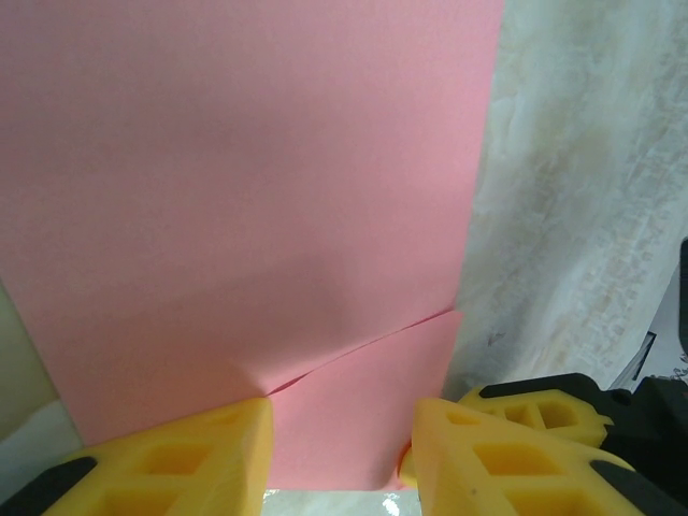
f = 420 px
**Question:** Depth to the surface at (x=538, y=255), please. [inches]
**Answer:** Approx. 6.7 inches

**Question:** Compute the depth of the surface at (x=148, y=334) in camera coordinates. [inches]
**Answer:** Approx. 2.7 inches

**Question:** Determine the distance from the surface at (x=94, y=445) to the surface at (x=599, y=96). [inches]
**Answer:** Approx. 7.3 inches

**Question:** Camera-to-surface at (x=155, y=243) range in inches?
**Answer:** Approx. 2.5 inches

**Question:** What's the front-to-back distance from the surface at (x=194, y=181) to the surface at (x=599, y=96), relative to the camera in inches?
**Answer:** Approx. 3.6 inches

